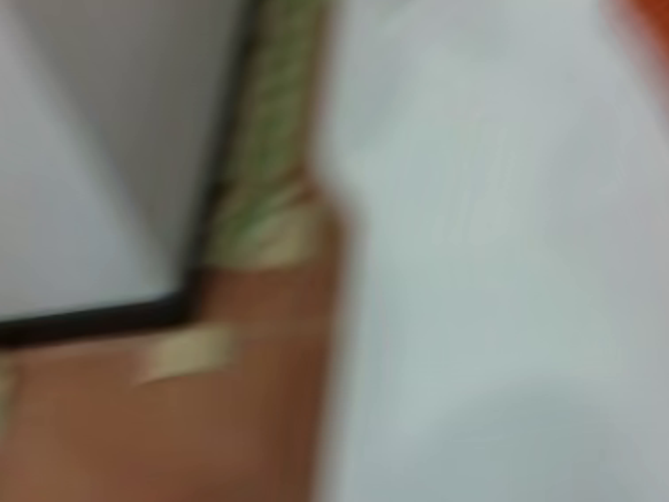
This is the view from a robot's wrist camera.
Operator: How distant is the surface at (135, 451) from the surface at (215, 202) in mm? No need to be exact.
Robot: 386 mm
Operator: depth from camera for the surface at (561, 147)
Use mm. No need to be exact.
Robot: 478 mm
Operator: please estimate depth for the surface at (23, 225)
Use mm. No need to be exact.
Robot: 1233 mm
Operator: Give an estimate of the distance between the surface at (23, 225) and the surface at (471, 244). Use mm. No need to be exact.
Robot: 879 mm
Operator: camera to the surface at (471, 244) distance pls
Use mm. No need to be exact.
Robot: 453 mm
